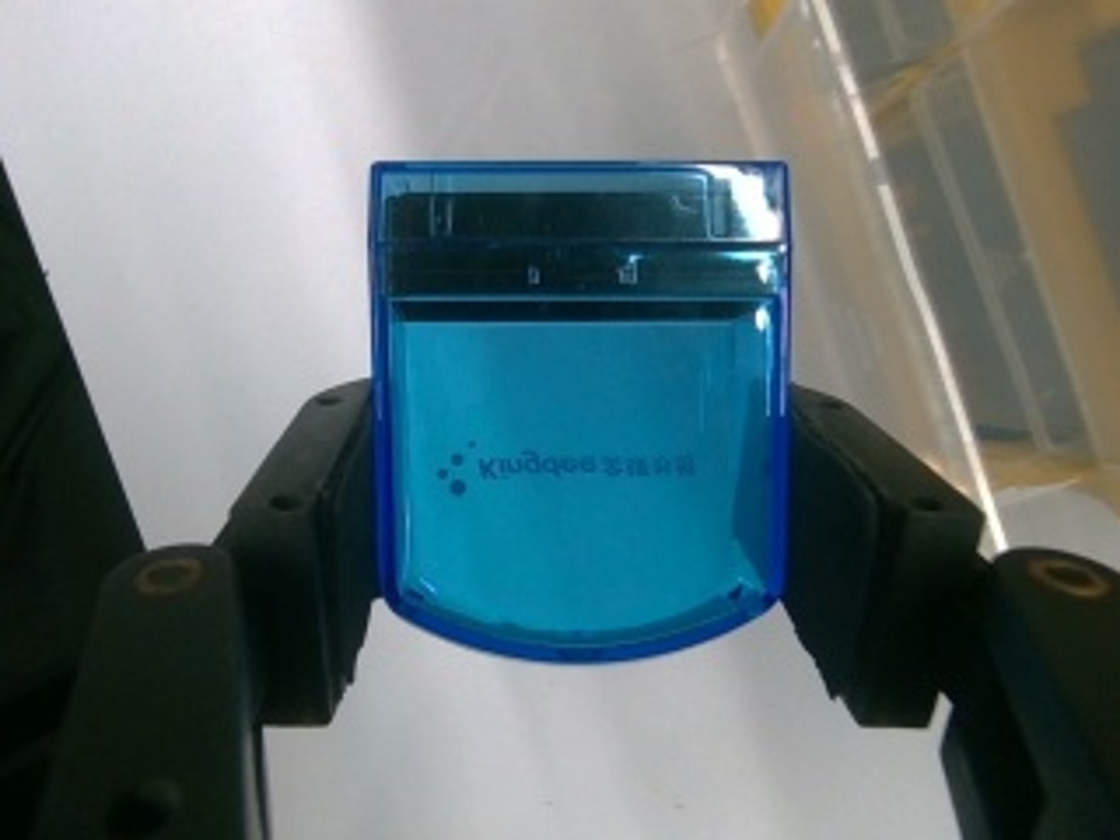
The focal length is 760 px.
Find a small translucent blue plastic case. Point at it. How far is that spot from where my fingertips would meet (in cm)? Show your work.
Where the fingertips would meet: pixel (569, 464), depth ≈ 11.2 cm
Small translucent blue plastic case: pixel (579, 281), depth ≈ 8.7 cm
Ahead = object depth - fingertip depth = 8.7 - 11.2 = -2.5 cm
Right of the fingertips ≈ -0.1 cm
Down from the fingertips ≈ -2.2 cm
Total distance = √(ahead² + right² + down²) = √((-2.5)² + (-0.1)² + (-2.2)²) = 3.3 cm
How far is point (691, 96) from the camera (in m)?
0.31
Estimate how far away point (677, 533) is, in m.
0.09
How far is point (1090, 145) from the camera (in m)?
0.18
